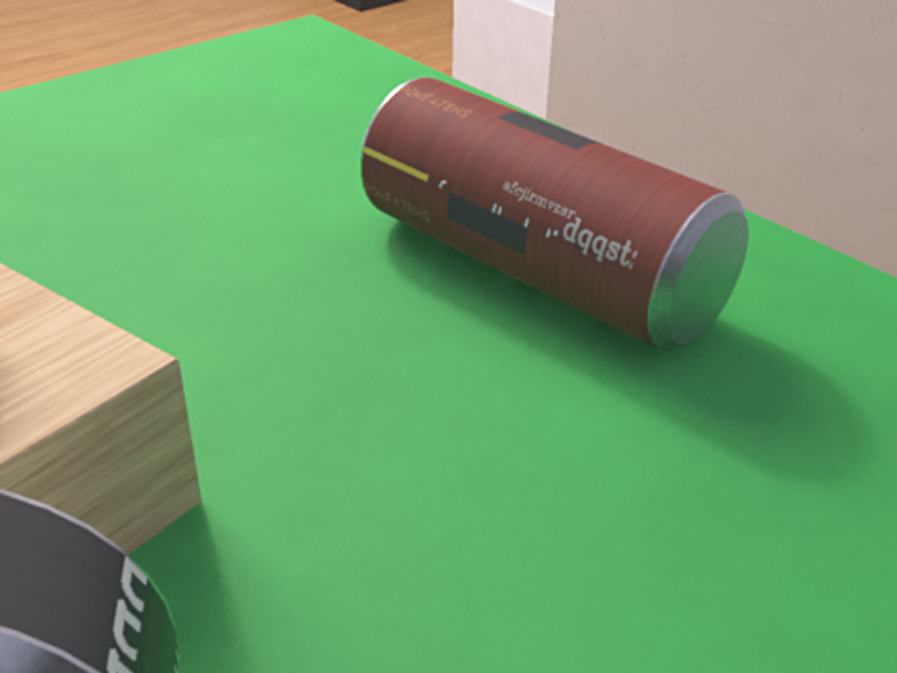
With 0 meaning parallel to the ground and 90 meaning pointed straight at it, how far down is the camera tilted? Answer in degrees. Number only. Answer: 35
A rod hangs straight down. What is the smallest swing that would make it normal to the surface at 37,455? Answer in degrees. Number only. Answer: 89
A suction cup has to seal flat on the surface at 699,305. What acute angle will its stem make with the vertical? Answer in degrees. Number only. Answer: 90
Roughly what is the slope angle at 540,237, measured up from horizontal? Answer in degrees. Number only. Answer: 78
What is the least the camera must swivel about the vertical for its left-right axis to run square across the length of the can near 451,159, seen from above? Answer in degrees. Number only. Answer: 48
